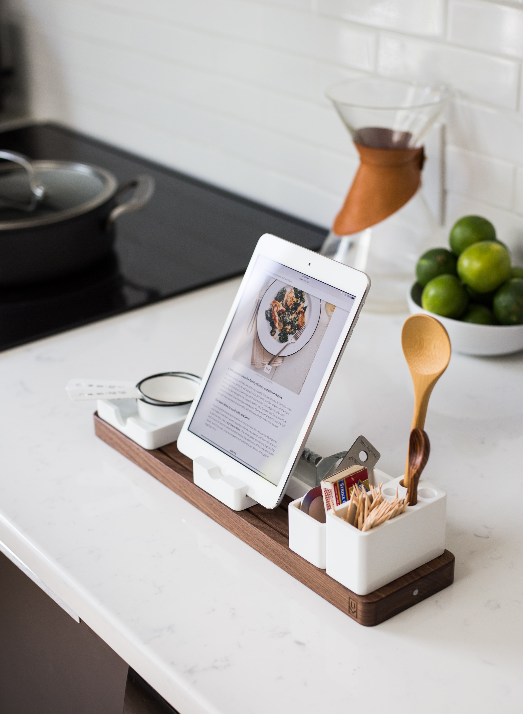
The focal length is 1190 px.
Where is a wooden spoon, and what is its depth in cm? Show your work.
Position in the image: (424, 363)
Endpoints: (407, 485), (428, 315)
Span in pixels = sqrt((428 - 407)^2 + (485 - 315)^2) = 171 px
True span ≈ 12.7 cm
Distance from the camera = focal length * true span / span in pixels = 1190 * 12.7 / 171 = 88.4 cm
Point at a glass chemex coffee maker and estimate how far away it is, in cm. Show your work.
Position in the image: (387, 185)
Endpoints: (380, 310), (389, 81)
Span in pixels = sqrt((389 - 380)^2 + (310 - 81)^2) = 229 px
True span ≈ 25.1 cm
Distance from the camera = focal length * true span / span in pixels = 1190 * 25.1 / 229 = 130.4 cm
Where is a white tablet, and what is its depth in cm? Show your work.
Position in the image: (274, 364)
Endpoints: (231, 473), (315, 253)
Span in pixels = sqrt((315 - 231)^2 + (473 - 253)^2) = 235 px
True span ≈ 18.5 cm
Distance from the camera = focal length * true span / span in pixels = 1190 * 18.5 / 235 = 93.7 cm
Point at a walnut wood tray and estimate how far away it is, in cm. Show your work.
Position in the image: (277, 536)
Endpoints: (94, 428), (411, 605)
Span in pixels = sqrt((411 - 94)^2 + (605 - 428)^2) = 363 px
True span ≈ 27.5 cm
Distance from the camera = focal length * true span / span in pixels = 1190 * 27.5 / 363 = 90.2 cm
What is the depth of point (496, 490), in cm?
97.9
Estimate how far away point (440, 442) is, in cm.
104.9
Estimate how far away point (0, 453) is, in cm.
104.4
